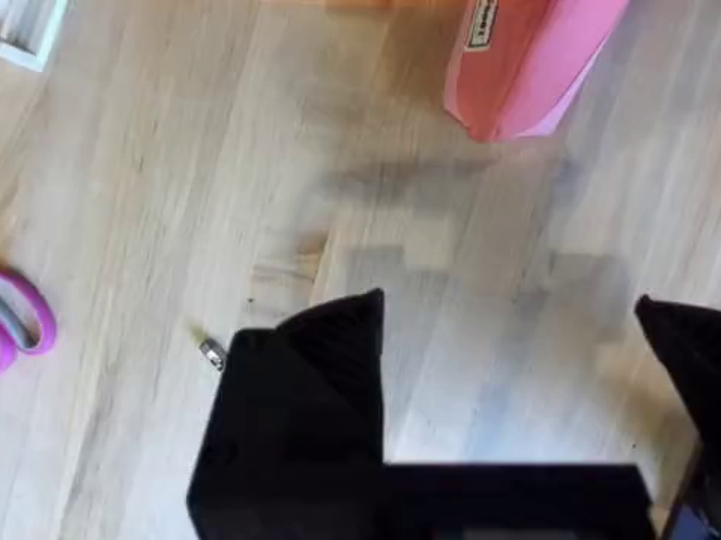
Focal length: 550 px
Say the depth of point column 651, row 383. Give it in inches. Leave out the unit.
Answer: 14.5
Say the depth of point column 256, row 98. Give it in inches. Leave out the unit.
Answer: 15.5
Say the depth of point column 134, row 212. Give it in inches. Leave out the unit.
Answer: 16.2
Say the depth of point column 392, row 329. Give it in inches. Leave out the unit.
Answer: 15.4
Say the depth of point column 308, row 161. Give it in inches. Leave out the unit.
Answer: 15.4
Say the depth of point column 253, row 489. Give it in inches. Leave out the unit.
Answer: 4.8
